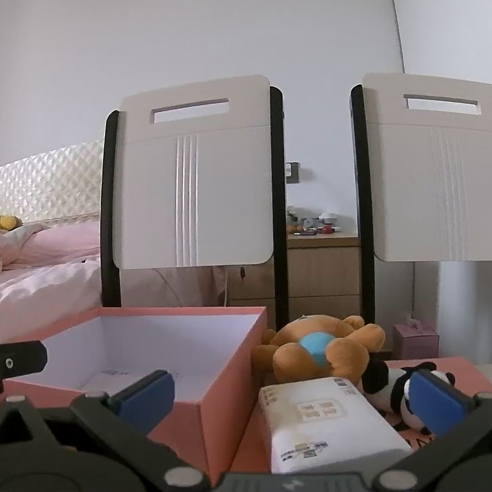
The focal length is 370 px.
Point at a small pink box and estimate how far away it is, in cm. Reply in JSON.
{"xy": [415, 341], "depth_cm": 118.1}
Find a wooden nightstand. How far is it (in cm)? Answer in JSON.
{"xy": [323, 264], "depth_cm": 103.8}
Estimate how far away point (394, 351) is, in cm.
130.1
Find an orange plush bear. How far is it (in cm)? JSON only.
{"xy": [299, 358], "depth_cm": 34.2}
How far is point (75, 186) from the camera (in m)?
1.341
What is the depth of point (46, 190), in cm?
135.3
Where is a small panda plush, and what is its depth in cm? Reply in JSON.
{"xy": [386, 387], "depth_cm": 35.8}
